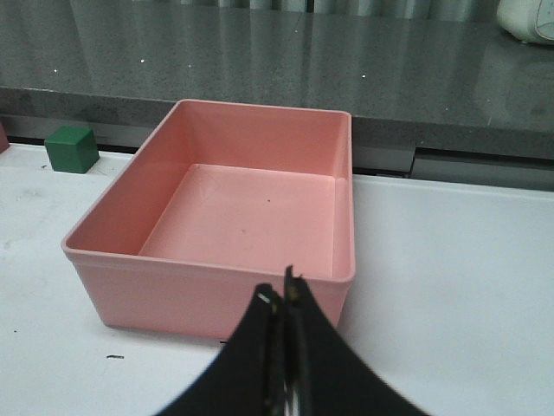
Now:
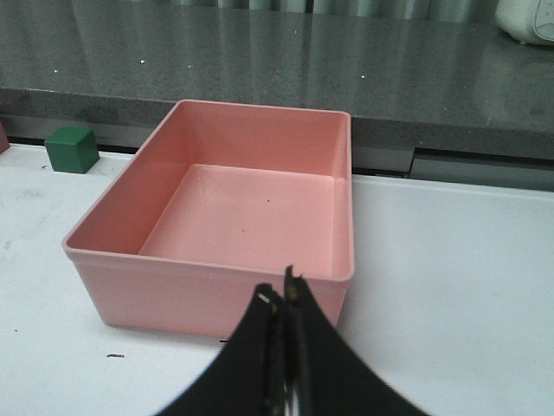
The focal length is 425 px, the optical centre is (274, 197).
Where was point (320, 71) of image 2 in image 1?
[321, 70]
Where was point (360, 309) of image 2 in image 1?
[361, 310]
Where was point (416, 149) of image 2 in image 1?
[417, 149]
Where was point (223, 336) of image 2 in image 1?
[223, 337]
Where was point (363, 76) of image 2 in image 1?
[363, 76]
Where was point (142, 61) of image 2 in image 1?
[142, 60]
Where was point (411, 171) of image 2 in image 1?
[412, 170]
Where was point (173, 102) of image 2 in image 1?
[173, 102]
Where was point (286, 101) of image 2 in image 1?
[287, 101]
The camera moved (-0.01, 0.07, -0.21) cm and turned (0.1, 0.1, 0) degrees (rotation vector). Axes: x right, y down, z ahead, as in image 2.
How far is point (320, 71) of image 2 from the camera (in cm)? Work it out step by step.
Match in image 1: (321, 70)
Lens distortion: small
Corrected for the turn = (321, 70) rotated by (-0.1, -0.1, 0) degrees = (320, 71)
Shift in x = 320 - 320 = 0 px, too small to triangulate
Estimated depth ≈ 74.4 cm
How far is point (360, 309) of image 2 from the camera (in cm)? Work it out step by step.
Match in image 1: (361, 310)
Lens distortion: small
Corrected for the turn = (361, 310) rotated by (-0.1, -0.1, 0) degrees = (360, 311)
Shift in y = 311 - 309 = 2 px, too small to triangulate
Estimated depth ≈ 43.2 cm
